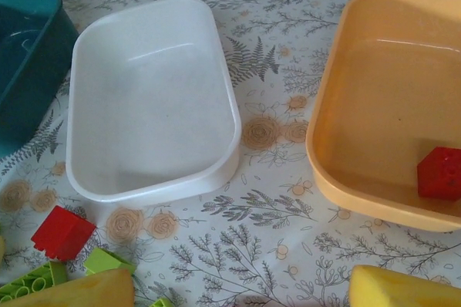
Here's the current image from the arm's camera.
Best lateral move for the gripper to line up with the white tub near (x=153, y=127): left.
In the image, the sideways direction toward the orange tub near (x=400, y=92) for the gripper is right.
